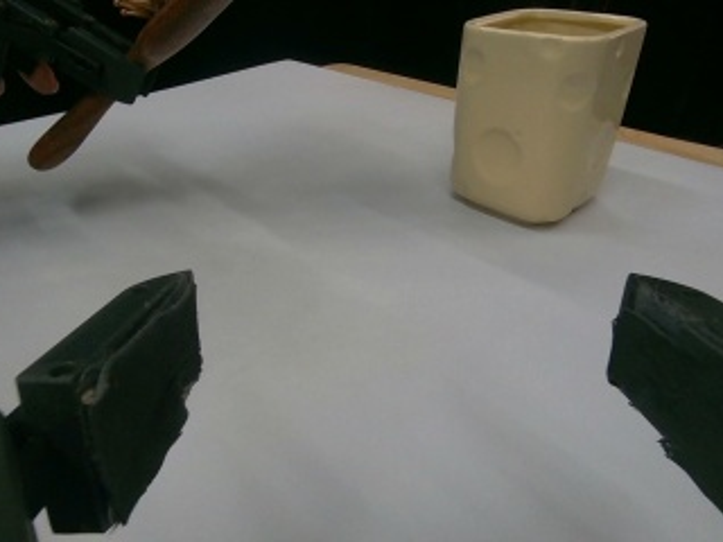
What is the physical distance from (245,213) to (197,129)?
0.18 metres

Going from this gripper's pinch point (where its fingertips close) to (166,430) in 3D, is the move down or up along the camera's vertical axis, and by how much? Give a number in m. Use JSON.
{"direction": "down", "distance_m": 0.017}

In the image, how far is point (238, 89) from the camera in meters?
0.56

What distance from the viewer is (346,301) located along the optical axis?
0.25 m

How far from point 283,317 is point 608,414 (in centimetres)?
14.8

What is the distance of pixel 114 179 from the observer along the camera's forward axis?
374mm

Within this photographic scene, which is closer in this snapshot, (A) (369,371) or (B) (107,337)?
(B) (107,337)

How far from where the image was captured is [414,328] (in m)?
0.23

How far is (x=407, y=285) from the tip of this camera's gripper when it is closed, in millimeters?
149

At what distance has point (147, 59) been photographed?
255mm

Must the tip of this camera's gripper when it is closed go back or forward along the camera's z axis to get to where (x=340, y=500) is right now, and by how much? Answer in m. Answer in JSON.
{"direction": "forward", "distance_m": 0.053}

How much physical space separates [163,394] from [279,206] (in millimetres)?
265

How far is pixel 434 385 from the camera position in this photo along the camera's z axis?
206 mm

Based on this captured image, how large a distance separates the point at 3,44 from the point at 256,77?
1.250 ft

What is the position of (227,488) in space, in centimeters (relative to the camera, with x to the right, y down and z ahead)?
(-4.7, 7.6, 17.0)

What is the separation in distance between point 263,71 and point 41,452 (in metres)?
0.63

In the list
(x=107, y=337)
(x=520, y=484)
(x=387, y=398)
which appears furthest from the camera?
(x=387, y=398)

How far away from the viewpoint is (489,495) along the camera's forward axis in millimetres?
166

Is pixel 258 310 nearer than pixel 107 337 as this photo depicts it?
No

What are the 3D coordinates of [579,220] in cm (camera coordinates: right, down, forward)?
(13.8, -3.2, 31.2)

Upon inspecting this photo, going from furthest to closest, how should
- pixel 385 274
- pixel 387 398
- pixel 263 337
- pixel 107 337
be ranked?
pixel 385 274 > pixel 263 337 > pixel 387 398 > pixel 107 337

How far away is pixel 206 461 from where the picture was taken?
178mm

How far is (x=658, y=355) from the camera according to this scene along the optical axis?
0.08 metres

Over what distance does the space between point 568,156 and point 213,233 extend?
214mm

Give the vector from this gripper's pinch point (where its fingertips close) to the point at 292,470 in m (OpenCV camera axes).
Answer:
(-0.032, 0.063, 0.062)

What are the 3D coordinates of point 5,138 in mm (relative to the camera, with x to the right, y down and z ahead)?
(-334, -124, 450)

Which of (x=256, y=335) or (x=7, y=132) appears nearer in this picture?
(x=256, y=335)
